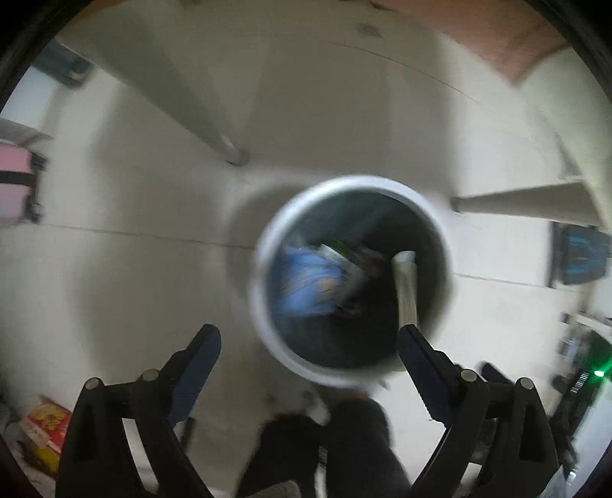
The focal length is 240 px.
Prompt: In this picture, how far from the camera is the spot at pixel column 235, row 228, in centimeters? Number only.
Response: 50.9

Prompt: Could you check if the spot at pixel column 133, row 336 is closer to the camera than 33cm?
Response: nope

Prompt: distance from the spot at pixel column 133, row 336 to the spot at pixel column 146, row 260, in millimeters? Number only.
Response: 226

